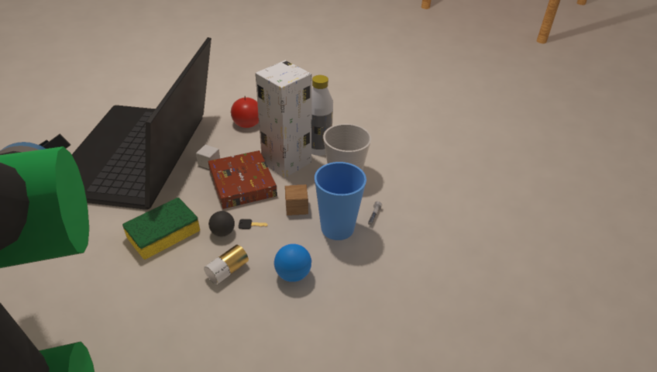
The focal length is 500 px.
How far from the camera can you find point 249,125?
1056 millimetres

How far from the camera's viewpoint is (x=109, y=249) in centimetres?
81.3

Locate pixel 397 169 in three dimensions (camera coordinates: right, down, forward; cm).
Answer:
(13.6, -3.3, 98.9)

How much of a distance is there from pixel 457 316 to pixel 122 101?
86.8cm

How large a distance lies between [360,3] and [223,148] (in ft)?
2.80

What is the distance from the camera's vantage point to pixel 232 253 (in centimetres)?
77.0

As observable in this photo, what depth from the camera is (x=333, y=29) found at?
147.0cm

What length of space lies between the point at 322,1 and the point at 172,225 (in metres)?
1.08

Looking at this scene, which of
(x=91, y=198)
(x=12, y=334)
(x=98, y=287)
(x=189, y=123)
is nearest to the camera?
(x=12, y=334)

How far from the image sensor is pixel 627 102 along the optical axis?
120.5 cm

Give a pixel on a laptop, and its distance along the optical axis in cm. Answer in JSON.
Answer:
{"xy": [124, 142], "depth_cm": 101.0}

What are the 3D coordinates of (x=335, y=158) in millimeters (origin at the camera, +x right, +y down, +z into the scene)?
(13, -49, 898)

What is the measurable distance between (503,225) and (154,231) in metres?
0.59

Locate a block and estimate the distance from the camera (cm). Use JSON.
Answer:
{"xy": [296, 200], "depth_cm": 85.9}

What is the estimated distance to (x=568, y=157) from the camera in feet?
3.39

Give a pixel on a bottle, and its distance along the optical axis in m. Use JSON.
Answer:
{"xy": [320, 113], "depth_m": 0.949}

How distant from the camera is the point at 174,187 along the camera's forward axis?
0.93 metres

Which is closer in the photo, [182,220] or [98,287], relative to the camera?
[98,287]

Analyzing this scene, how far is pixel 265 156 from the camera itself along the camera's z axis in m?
0.97

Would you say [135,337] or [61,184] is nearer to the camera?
[61,184]
